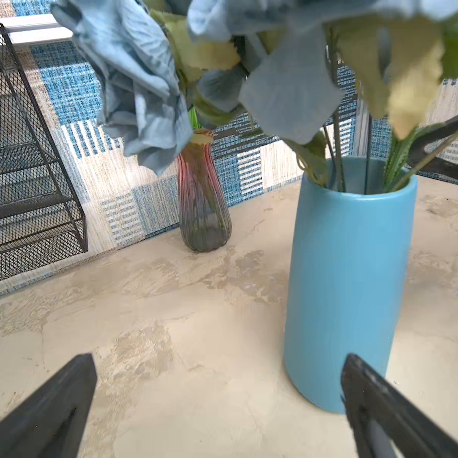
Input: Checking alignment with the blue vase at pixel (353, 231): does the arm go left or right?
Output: right
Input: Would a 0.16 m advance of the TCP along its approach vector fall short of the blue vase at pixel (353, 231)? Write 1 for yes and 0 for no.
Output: 0
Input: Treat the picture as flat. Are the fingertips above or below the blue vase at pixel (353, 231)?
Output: below
